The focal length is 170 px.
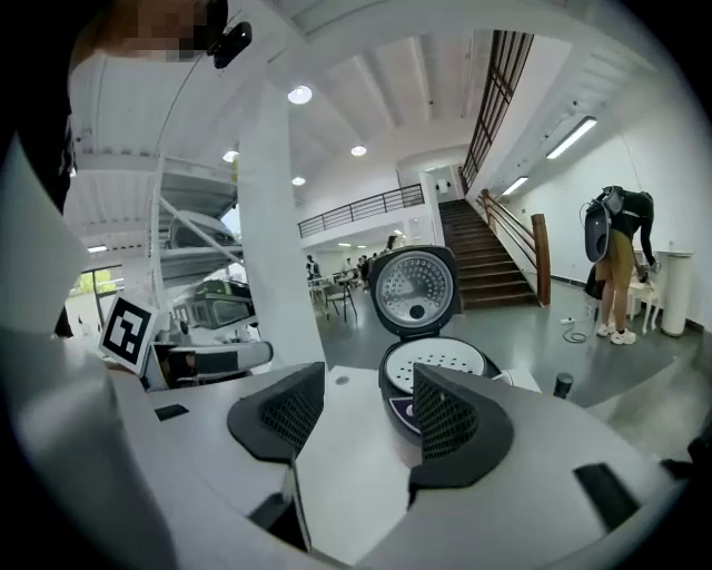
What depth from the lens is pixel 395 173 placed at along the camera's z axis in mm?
5311

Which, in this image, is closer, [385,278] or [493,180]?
[385,278]

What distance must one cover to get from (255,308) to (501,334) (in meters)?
2.290

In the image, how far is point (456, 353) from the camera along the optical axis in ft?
1.332

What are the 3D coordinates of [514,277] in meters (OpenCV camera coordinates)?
(2.542, -0.114, 2.280)

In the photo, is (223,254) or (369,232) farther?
(369,232)

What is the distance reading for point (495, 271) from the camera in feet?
8.314

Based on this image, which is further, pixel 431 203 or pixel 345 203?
pixel 345 203

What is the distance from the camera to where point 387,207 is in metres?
5.798

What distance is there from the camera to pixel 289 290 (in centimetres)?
84.2

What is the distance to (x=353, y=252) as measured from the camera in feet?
21.264

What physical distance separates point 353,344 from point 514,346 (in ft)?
6.219

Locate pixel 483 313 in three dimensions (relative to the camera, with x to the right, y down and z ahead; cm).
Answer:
(170.2, 41.5, 209.2)

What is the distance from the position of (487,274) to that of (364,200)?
199.25 inches

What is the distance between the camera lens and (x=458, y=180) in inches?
190.49

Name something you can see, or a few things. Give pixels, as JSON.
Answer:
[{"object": "tray", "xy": [436, 362]}]

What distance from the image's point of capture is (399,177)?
5.371m

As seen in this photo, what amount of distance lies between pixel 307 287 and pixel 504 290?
289.9 centimetres
